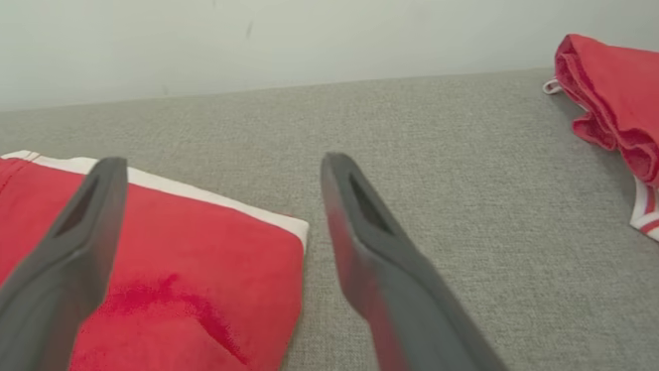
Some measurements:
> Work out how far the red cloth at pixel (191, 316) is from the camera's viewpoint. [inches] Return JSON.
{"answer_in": 6.9}
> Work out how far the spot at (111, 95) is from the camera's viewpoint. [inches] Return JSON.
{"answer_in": 23.1}
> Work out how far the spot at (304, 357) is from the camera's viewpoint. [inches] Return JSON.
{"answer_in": 8.2}
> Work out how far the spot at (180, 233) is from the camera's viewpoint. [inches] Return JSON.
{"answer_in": 8.2}
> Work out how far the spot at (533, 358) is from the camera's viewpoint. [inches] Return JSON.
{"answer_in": 8.1}
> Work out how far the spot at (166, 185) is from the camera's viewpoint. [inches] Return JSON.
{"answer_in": 9.6}
